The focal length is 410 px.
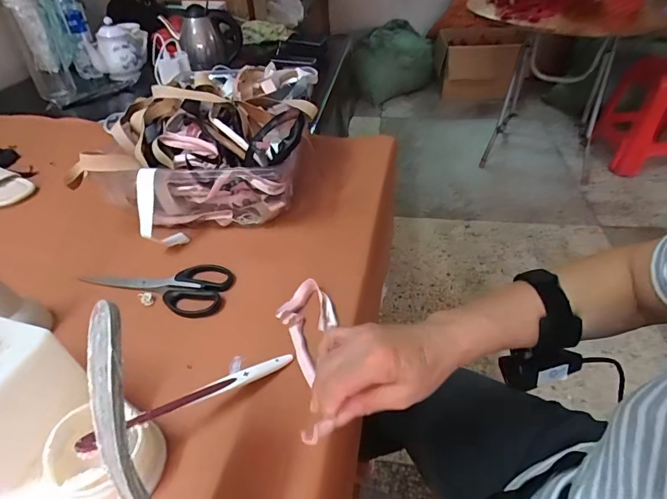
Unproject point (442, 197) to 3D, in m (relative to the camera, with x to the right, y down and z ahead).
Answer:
(0.483, -0.232, 1.819)

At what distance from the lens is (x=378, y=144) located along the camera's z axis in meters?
0.735

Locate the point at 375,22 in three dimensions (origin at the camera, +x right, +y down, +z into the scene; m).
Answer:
(0.213, -1.168, 2.107)

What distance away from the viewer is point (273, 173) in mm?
505

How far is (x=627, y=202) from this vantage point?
1.669 meters

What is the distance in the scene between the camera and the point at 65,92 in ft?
3.355

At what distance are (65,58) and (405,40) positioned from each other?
144.3 centimetres

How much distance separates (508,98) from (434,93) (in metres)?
0.411

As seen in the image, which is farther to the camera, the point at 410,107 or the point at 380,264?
the point at 410,107

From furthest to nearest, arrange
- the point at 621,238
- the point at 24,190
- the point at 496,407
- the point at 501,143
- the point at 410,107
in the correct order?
the point at 410,107 > the point at 501,143 > the point at 621,238 > the point at 24,190 > the point at 496,407

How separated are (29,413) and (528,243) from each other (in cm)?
162.4

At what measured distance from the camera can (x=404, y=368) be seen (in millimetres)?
315

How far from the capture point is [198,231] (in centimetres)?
58.4

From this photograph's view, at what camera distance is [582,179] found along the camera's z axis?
1.850 m

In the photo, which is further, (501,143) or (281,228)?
(501,143)

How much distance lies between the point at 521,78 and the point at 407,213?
986 mm

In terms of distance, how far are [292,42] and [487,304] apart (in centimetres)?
108.8

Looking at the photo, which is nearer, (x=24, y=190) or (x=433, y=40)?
(x=24, y=190)

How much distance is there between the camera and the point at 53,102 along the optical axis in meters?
0.962

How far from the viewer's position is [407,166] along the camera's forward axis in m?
1.897

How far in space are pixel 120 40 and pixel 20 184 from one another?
1.788ft

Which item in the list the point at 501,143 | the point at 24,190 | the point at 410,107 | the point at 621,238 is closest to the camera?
the point at 24,190

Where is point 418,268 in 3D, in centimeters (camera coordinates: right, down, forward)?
(32.5, 7.3, 157.8)
